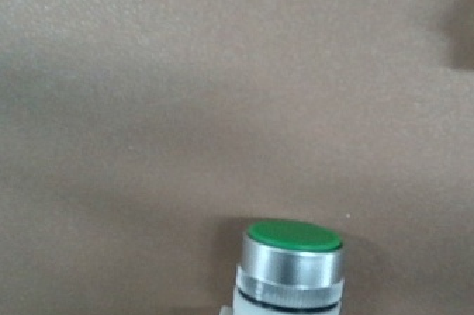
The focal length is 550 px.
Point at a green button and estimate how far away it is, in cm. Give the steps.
Location: (296, 235)
Endpoints: (248, 230), (340, 240)
Span in the image = √((340 − 248)² + (240 − 230)²) = 93 px
True span ≈ 2.3 cm
Depth = focal length × true span ÷ span in the image = 550 × 2.3 ÷ 93 = 13.6 cm
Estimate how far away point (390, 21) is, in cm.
14.2
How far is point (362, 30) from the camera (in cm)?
14.3
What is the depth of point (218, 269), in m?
0.16
